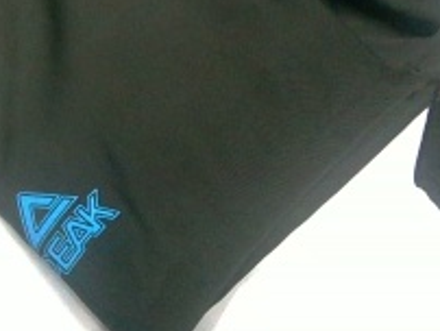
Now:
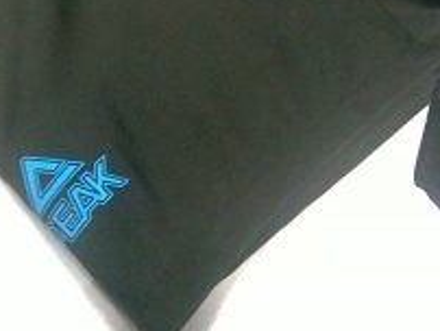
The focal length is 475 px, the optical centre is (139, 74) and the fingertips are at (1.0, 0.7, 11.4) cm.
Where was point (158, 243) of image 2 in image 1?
[150, 271]
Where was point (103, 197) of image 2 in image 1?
[96, 229]
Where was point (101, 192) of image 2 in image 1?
[94, 225]
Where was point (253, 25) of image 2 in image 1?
[236, 59]
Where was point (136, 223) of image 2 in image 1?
[128, 253]
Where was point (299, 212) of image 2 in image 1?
[287, 234]
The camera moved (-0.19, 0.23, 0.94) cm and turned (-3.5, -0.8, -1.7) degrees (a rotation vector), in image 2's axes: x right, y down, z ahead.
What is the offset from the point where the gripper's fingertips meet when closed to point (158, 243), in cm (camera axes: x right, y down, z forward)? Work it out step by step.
Same point in image 1: (150, 271)
Lens distortion: small
Corrected for the turn = (150, 271) rotated by (3.5, 0.8, 1.7) degrees = (151, 238)
Disparity in x = 151 - 158 = -7 px, too small to triangulate
Depth ~ 14.4 cm
Right of the camera = (x - centre x) * depth / focal length = (158 - 139) * 14.4 / 475 = 0.6 cm
Down from the camera = (y - centre y) * depth / focal length = (243 - 74) * 14.4 / 475 = 5.1 cm
Offset = (right, down, depth) - fingertips = (0.6, 5.1, 14.4) - (1.0, 0.7, 11.4) = (-0.4, 4.4, 3.0) cm
Would closing now pinch that exact spot? no
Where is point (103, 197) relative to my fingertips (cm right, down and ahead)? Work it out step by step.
Same point in image 1: (96, 229)
Lens distortion: small
Corrected for the turn = (96, 229) rotated by (3.5, 0.8, 1.7) degrees = (99, 196)
Disparity in x = 99 - 103 = -4 px, too small to triangulate
Depth ~ 14.9 cm
Right of the camera = (x - centre x) * depth / focal length = (103 - 139) * 14.9 / 475 = -1.1 cm
Down from the camera = (y - centre y) * depth / focal length = (197 - 74) * 14.9 / 475 = 3.9 cm
Offset = (right, down, depth) - fingertips = (-1.1, 3.9, 14.9) - (1.0, 0.7, 11.4) = (-2.1, 3.2, 3.5) cm
Would closing now pinch that exact spot? no
